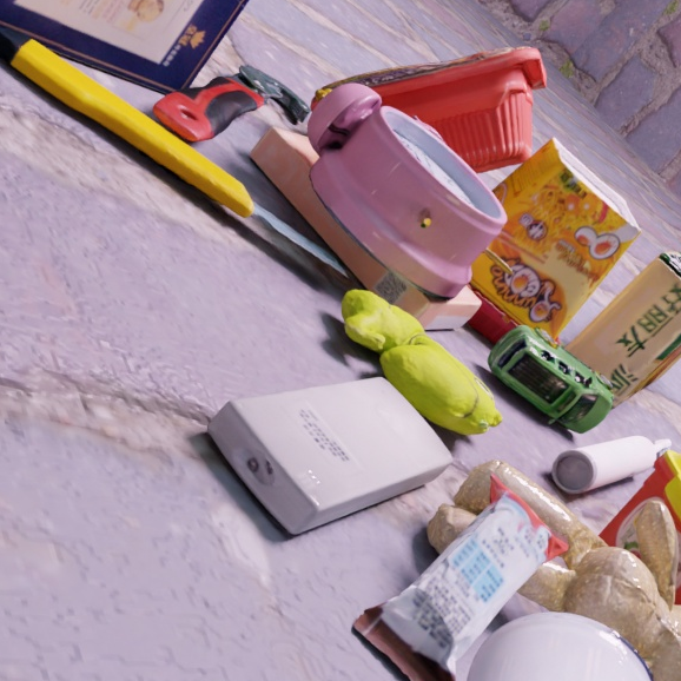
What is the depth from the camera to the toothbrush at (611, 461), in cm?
72.1
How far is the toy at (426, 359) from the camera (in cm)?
57.1
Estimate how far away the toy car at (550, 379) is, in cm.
69.9
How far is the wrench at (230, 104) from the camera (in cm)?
69.7
